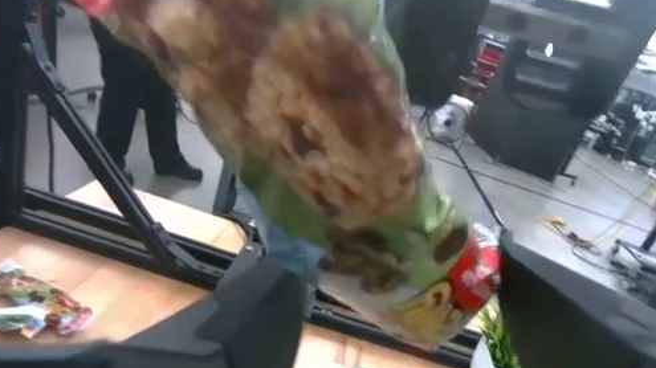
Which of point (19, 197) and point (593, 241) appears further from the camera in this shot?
point (593, 241)

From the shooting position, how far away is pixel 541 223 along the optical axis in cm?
378.3

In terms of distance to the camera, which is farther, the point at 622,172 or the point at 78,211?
the point at 622,172

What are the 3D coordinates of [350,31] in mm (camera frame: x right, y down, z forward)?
(4, -23, 65)

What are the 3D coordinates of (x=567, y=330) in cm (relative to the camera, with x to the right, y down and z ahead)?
(4.2, 2.6, 7.1)

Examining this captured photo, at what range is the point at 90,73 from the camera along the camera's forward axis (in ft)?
11.050

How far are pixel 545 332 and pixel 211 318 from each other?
6.1 centimetres

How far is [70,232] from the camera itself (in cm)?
57.6

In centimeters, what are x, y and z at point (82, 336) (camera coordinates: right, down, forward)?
(-25.0, 15.7, 45.4)

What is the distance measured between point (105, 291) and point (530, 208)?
4.176m

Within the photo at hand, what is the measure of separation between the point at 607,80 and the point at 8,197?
2.136 feet

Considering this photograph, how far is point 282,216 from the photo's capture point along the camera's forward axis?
0.084 metres

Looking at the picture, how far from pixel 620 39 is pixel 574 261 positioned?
11.896 ft

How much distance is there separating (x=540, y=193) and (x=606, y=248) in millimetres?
1087

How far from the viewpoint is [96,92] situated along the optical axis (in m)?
3.311

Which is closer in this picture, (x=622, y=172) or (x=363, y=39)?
(x=363, y=39)

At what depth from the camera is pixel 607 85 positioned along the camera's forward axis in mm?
154

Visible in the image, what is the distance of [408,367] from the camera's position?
540mm

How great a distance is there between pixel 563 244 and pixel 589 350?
3979 mm

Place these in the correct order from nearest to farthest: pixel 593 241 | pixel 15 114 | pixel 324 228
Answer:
pixel 324 228 → pixel 15 114 → pixel 593 241

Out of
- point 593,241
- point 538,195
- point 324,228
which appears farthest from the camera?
point 538,195

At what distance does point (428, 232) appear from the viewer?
0.287ft

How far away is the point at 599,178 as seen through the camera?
4.899m
